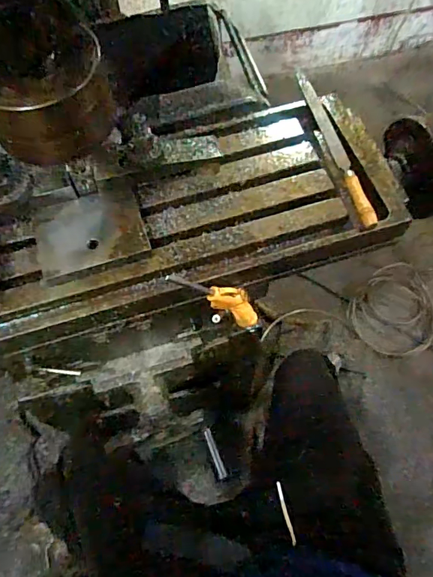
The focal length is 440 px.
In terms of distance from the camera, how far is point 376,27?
1860 mm

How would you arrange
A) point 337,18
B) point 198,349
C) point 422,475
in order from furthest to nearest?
point 337,18 > point 422,475 > point 198,349

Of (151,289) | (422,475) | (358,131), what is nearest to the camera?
(151,289)

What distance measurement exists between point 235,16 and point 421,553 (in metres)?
1.824

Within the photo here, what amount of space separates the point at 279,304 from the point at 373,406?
0.395 metres

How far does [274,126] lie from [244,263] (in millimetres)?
230

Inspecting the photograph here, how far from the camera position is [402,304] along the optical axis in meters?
1.419

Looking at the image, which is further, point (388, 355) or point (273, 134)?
point (388, 355)

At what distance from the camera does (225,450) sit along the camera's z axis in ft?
3.049

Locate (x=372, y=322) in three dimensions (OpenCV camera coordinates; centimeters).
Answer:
(51.8, 11.2, 146.7)

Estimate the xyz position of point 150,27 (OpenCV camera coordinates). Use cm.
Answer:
(-10.9, -43.0, 72.9)

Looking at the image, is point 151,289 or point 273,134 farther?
point 273,134

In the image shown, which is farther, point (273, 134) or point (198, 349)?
point (198, 349)

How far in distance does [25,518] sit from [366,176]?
1.026 metres

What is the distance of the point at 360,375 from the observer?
1.218 meters

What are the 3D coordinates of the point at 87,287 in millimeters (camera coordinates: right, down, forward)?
(-154, -1, 526)

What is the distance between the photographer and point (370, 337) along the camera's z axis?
1.497 meters

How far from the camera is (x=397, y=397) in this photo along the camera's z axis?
1446 millimetres

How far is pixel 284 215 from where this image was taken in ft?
1.875

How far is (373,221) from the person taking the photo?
545 millimetres

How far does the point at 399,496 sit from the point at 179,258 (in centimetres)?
104.5

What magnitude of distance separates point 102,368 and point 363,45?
1.896 m

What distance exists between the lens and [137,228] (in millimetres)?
542
